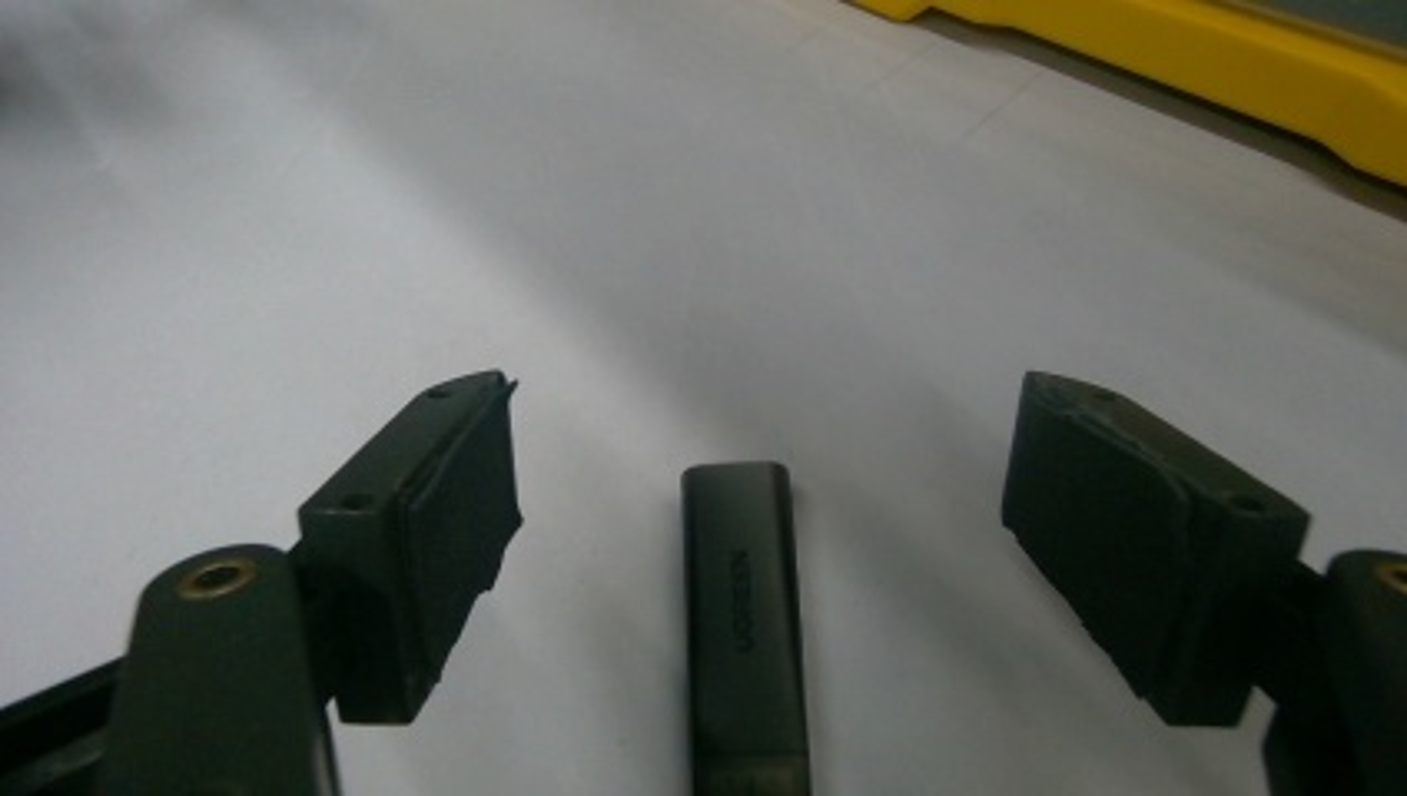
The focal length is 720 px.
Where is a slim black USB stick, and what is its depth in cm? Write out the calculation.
Location: (741, 545)
Edges: (688, 632), (797, 628)
Apparent size = √((797 − 688)² + (632 − 628)²) = 109 px
Real size ≈ 1.6 cm
Depth = focal length × real size ÷ apparent size = 720 × 1.6 ÷ 109 = 10.6 cm
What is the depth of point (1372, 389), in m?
0.133
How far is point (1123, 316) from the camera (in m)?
0.146
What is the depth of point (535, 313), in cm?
15.5
